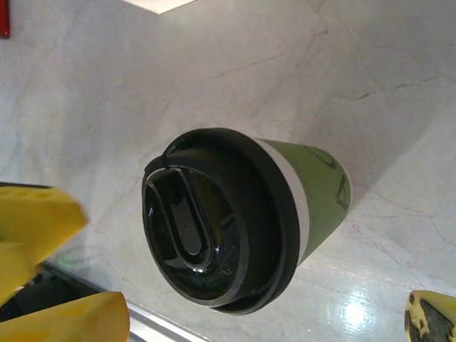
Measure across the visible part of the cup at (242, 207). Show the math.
Physical size ≈ 8.4 cm
Edge pixels: (221, 311), (257, 139)
Size in the image = √((257 − 221)² + (311 − 139)²) = 176 px
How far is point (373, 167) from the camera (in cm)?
22.7
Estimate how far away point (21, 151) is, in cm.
51.9
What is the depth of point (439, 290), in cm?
21.3
